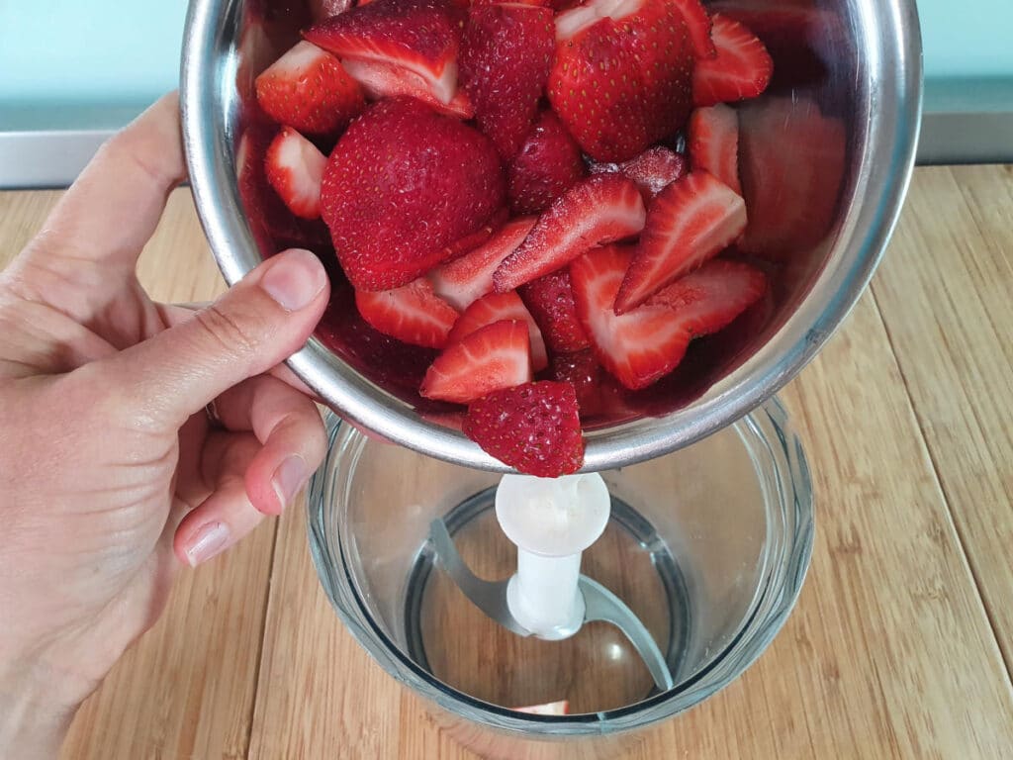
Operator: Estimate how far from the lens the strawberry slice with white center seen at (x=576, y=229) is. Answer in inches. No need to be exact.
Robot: 11 inches
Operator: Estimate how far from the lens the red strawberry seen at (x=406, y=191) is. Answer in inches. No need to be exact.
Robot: 11 inches
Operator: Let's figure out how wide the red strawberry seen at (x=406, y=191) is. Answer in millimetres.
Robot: 38 millimetres
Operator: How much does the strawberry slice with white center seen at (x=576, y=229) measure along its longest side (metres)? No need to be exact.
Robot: 0.03 metres
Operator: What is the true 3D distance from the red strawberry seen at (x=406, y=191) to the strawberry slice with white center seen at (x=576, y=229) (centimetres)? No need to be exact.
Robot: 4 centimetres
